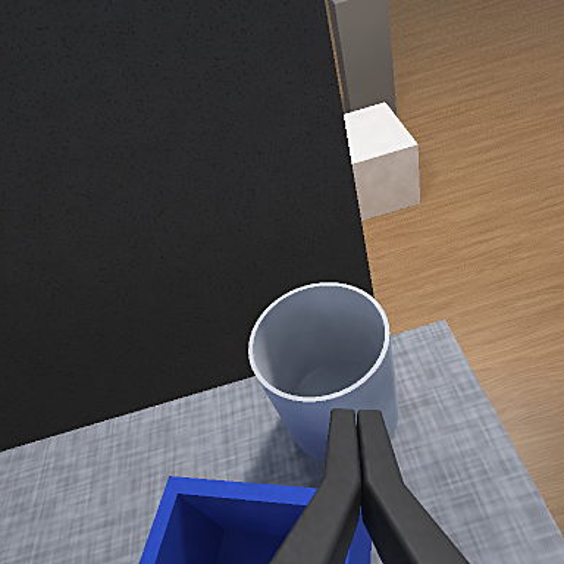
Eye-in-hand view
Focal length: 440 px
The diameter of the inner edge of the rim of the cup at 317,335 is 6.9 centimeters.
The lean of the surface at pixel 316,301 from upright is 0 degrees.
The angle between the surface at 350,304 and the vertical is 0 degrees.
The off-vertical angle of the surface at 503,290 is 90 degrees.
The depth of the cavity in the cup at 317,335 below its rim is 7.7 centimeters.
